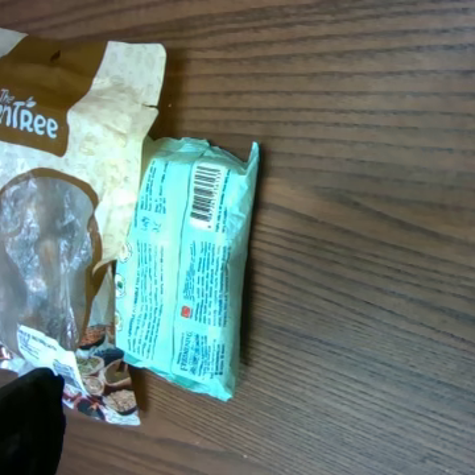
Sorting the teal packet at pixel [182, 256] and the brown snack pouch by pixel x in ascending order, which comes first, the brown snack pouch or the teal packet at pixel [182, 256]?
The brown snack pouch
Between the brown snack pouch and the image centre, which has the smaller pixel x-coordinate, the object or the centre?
The object
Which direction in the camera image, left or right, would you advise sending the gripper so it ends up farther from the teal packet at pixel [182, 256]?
Right
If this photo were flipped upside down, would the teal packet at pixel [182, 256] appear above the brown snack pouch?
Yes
